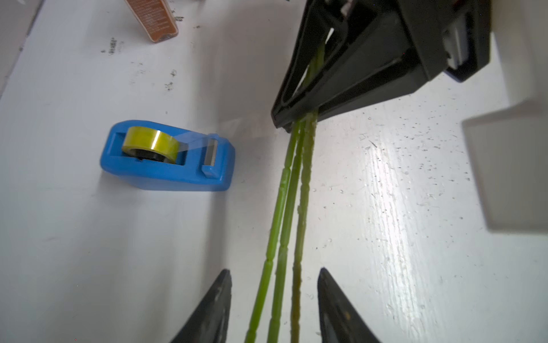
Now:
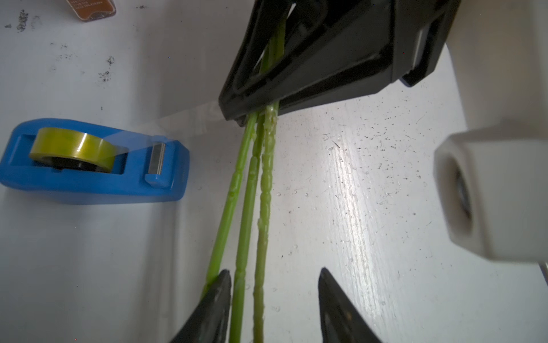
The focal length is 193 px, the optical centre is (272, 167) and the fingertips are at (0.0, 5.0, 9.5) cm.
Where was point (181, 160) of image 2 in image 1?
[228, 156]
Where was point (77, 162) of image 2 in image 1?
[153, 154]
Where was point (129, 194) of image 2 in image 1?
[188, 182]
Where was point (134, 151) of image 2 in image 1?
[192, 147]
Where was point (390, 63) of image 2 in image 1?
[419, 64]
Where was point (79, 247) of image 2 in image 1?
[150, 224]
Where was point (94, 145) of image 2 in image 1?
[166, 140]
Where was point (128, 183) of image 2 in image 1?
[187, 172]
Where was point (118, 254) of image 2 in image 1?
[179, 232]
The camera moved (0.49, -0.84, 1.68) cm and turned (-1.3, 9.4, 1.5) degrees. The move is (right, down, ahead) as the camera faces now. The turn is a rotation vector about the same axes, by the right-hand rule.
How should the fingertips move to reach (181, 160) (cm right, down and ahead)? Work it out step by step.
Match in image 1: (228, 156)
Lens distortion: small
Without the rotation = (228, 156) rotated by (1.3, -9.4, -1.5) degrees = (193, 153)
Parallax in x = 193 - 181 = 12 px
Pixels from centre = 193 - 272 = -79 px
Depth = (focal length · move right - pixels from centre · move ahead) / parallax = (193 · 0.49 - (-79) · 1.68) / 12 = (94.57 - (-132.72)) / 12 = 227.29 / 12 = 18.9 cm
Right of the camera ≈ -9.1 cm
Down from the camera ≈ -0.6 cm
Offset = (right, down, depth) - fingertips = (-9.1, -0.6, 18.9) - (0.0, 5.0, 9.5) = (-9.1, -5.6, 9.4) cm
Would the fingertips close on that exact spot? no
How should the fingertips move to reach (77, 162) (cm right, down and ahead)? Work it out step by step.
Match in image 1: (153, 154)
Lens distortion: small
Without the rotation = (153, 154) rotated by (1.3, -9.4, -1.5) degrees = (103, 152)
Parallax in x = 103 - 77 = 26 px
Pixels from centre = 103 - 272 = -169 px
Depth = (focal length · move right - pixels from centre · move ahead) / parallax = (193 · 0.49 - (-169) · 1.68) / 26 = (94.57 - (-283.92)) / 26 = 378.49 / 26 = 14.6 cm
Right of the camera = (x - centre x) · depth / focal length = (77 - 272) · 14.6 / 193 = -14.8 cm
Down from the camera = (y - centre y) · depth / focal length = (162 - 167) · 14.6 / 193 = -0.4 cm
Offset = (right, down, depth) - fingertips = (-14.8, -0.4, 14.6) - (0.0, 5.0, 9.5) = (-14.8, -5.4, 5.1) cm
Would the fingertips close on that exact spot? no
